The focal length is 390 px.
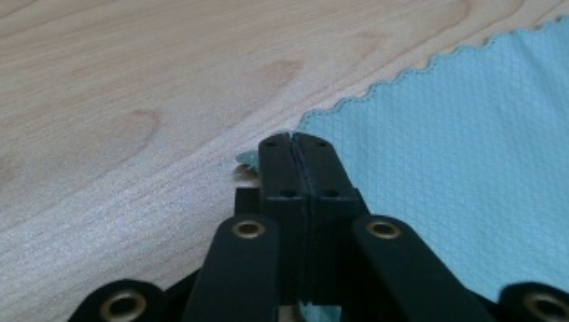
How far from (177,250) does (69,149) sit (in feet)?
0.143

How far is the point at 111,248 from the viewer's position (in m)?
0.099

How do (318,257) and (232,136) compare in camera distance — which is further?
(232,136)

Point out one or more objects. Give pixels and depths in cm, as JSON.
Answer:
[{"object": "cloth", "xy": [521, 136], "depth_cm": 13.9}]

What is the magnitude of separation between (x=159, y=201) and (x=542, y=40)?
0.523ft

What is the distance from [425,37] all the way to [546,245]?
81mm

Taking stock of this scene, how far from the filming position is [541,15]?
0.169 metres

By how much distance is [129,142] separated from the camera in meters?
0.112

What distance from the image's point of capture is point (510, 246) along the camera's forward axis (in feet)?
0.396

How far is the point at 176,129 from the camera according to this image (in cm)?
11.7

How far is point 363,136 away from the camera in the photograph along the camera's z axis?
128 millimetres

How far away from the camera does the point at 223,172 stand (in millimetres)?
114

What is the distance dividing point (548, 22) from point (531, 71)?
31 mm

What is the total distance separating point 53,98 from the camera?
0.114 meters

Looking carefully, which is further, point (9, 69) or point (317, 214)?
point (9, 69)

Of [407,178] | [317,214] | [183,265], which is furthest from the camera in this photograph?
[407,178]

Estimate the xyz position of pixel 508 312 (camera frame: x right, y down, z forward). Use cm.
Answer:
(3.3, 2.2, 6.1)

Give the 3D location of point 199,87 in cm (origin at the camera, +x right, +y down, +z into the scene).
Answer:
(-2.8, -2.4, 12.4)
